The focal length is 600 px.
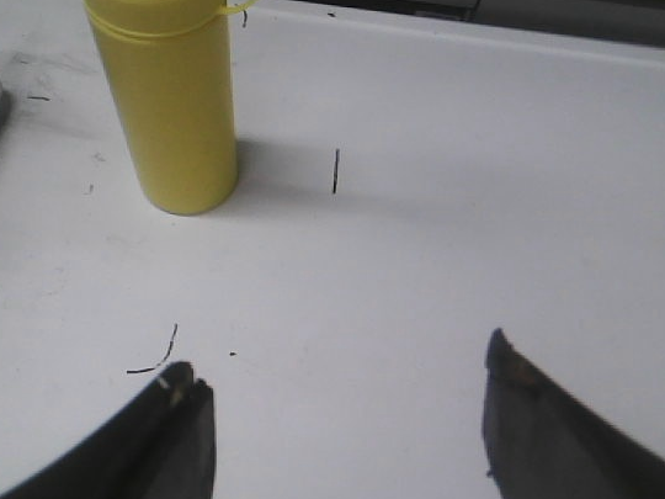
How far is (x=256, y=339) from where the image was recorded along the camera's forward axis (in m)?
0.348

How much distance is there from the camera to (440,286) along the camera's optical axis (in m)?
0.378

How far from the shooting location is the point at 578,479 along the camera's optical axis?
7.5cm

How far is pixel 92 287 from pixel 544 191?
0.302m

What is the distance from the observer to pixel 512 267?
390 mm

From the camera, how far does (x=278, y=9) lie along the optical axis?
1.594 feet

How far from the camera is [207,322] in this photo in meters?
0.350

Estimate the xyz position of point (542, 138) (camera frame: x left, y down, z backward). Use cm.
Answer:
(-15.5, -8.2, -44.7)

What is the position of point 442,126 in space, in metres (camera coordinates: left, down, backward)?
(-0.081, -0.090, -0.444)

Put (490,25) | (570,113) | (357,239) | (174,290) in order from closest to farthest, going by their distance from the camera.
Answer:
(174,290) → (357,239) → (570,113) → (490,25)

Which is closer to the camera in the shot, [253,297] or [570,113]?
[253,297]

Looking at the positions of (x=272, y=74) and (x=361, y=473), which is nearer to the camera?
(x=361, y=473)

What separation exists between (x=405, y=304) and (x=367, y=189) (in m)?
0.087

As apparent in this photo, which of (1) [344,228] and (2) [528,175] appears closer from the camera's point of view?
(1) [344,228]

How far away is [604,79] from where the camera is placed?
48.5 centimetres

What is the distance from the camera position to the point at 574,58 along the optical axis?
1.622 feet

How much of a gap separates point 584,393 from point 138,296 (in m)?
0.263

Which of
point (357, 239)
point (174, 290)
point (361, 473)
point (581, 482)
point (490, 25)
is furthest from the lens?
point (490, 25)

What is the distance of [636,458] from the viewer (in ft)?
0.250

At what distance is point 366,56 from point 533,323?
24.0cm

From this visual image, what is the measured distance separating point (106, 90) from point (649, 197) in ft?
1.276

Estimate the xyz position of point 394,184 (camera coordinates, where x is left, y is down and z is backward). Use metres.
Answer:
(-0.043, -0.045, -0.413)

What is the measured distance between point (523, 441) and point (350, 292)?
0.276 meters
